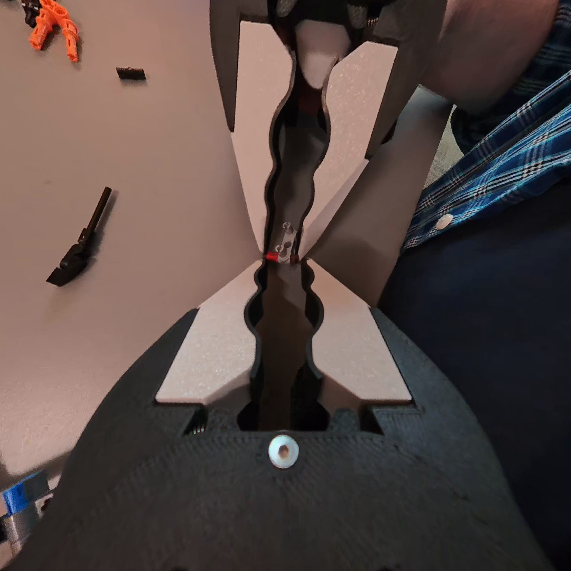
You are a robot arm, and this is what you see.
Question: Is point (299,3) less than 6 cm from the camera?
Answer: no

Question: Order point (269,402) and point (201,45) by distance to the camera: which is closest?
Answer: point (269,402)

Question: From point (269,402), how far is point (201,45) (centimeters)?
Answer: 25.8 cm

Question: Point (334,71) or point (518,113): which one is farther away from the camera?
Answer: point (518,113)

Question: Checking: how far is point (299,3) from point (539,456) (centimeters)?
Answer: 18.6 cm

